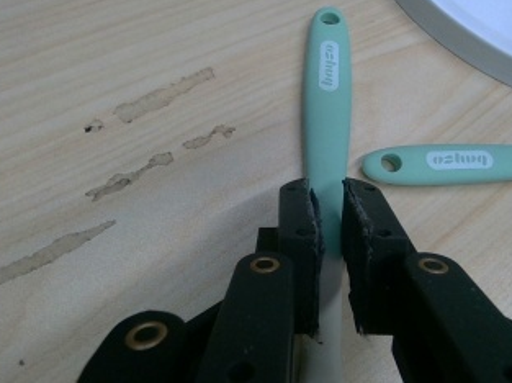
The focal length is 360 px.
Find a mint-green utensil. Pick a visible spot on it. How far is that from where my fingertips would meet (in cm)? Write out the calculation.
Where the fingertips would meet: at (328, 206), depth ≈ 11.2 cm
Mint-green utensil: at (429, 164), depth ≈ 11.9 cm
Forward = object depth - fingertip depth = 11.9 - 11.2 = 0.7 cm
Right of the fingertips ≈ 3.5 cm
Down from the fingertips ≈ -1.4 cm
Total distance = √(forward² + right² + down²) = √(0.7² + 3.5² + (-1.4)²) = 3.8 cm
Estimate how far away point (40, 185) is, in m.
0.11
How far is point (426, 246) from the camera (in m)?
0.12
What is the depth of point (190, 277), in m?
0.10
